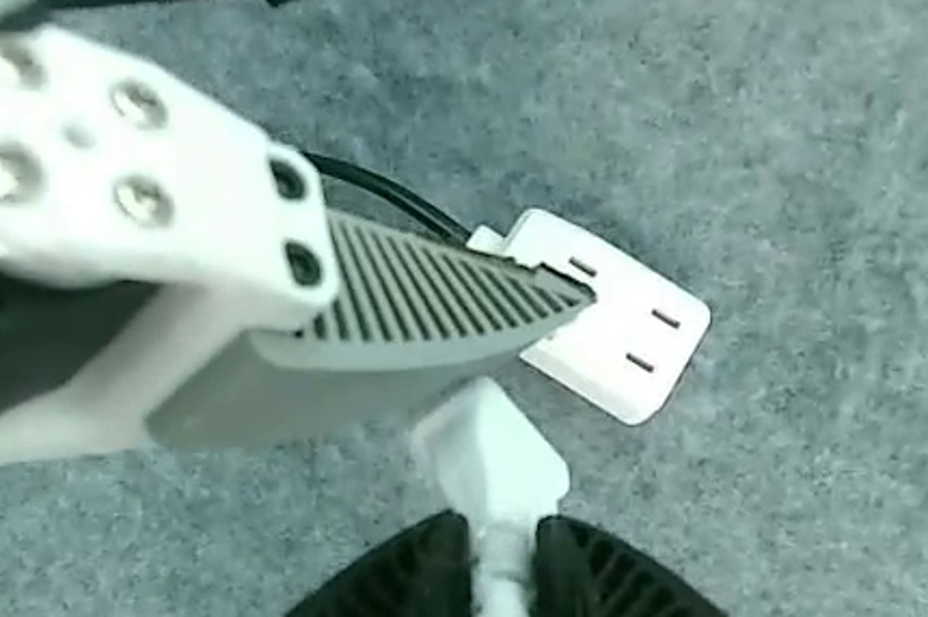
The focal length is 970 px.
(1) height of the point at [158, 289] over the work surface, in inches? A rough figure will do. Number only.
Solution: 5
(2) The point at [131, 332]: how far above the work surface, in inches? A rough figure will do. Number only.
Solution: 5
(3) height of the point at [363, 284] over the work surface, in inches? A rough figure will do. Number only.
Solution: 4
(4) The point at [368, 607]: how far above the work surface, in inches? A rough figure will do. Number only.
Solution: 5
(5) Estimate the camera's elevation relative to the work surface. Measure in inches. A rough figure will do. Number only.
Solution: 9
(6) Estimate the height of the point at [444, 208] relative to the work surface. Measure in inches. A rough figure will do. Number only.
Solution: 0
